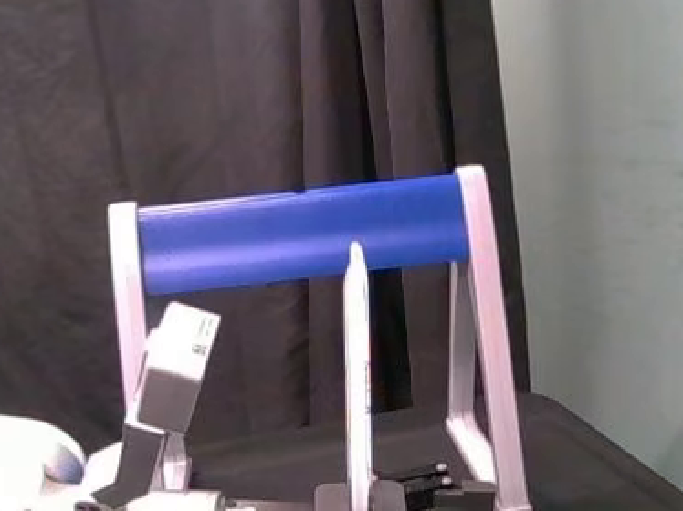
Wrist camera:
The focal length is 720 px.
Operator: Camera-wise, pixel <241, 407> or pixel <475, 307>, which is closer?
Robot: pixel <475, 307>
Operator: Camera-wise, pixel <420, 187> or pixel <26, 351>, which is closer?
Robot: pixel <420, 187>
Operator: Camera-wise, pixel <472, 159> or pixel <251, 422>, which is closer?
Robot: pixel <472, 159>
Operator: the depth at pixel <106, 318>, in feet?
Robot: 4.2 feet
